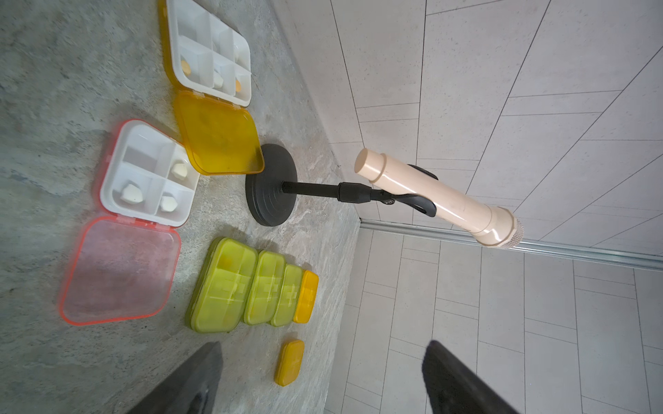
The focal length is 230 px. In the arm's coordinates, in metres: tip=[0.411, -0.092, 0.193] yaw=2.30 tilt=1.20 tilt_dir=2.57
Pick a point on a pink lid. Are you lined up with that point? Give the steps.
Pink lid: at (118, 282)
Spot straight below the gripper: (87, 274)
Error right in the picture ~ 0.016 m
Error up in the picture ~ -0.013 m
Picture right, in the arm's axes = (cos(yaw), sin(yaw)) = (cos(2.30), sin(2.30)) = (-0.666, 0.746)
Picture up, in the arm's axes = (-sin(yaw), cos(yaw)) = (-0.746, -0.666)
Move = error right * picture right + error up * picture up = 0.016 * (-0.666, 0.746) + (-0.013) * (-0.746, -0.666) = (-0.001, 0.021) m
New position = tip + move = (0.411, -0.092) + (-0.001, 0.021) = (0.410, -0.071) m
Distance to move = sqrt((-0.001)**2 + 0.021**2) = 0.021 m
Lined up (within 0.02 m)? 0.021 >= 0.02, so no
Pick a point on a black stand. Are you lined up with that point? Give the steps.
Black stand: at (272, 187)
Spot straight below the gripper: (87, 274)
Error right in the picture ~ 0.195 m
Error up in the picture ~ 0.039 m
Picture right, in the arm's axes = (cos(yaw), sin(yaw)) = (cos(2.30), sin(2.30)) = (-0.666, 0.746)
Picture up, in the arm's axes = (-sin(yaw), cos(yaw)) = (-0.746, -0.666)
Move = error right * picture right + error up * picture up = 0.195 * (-0.666, 0.746) + 0.039 * (-0.746, -0.666) = (-0.159, 0.119) m
New position = tip + move = (0.411, -0.092) + (-0.159, 0.119) = (0.252, 0.027) m
Distance to move = sqrt((-0.159)**2 + 0.119**2) = 0.199 m
Lined up (within 0.02 m)? 0.199 >= 0.02, so no
